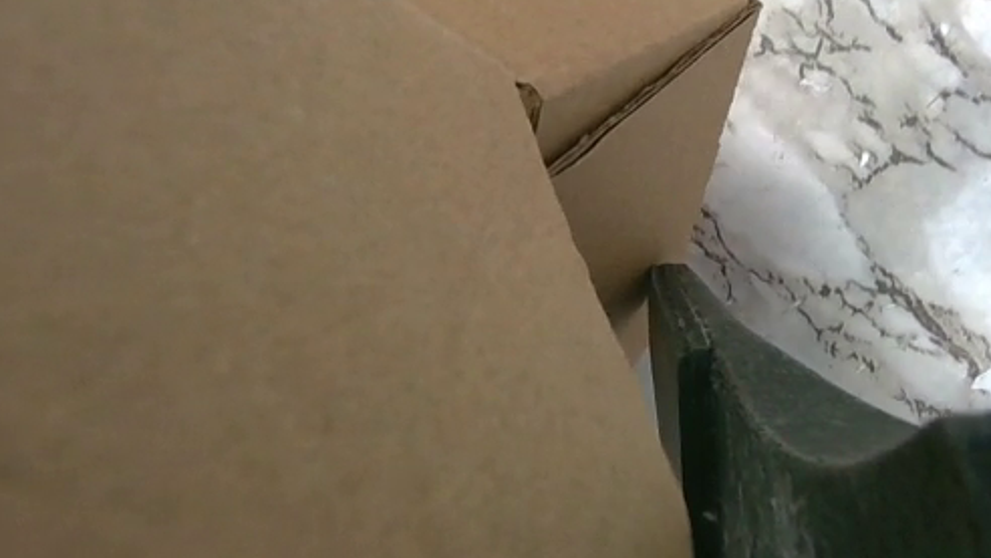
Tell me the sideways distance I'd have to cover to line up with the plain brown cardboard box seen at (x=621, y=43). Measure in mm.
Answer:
Close to 10 mm right.
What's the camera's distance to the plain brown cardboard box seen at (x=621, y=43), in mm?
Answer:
The plain brown cardboard box seen at (x=621, y=43) sits about 105 mm away.
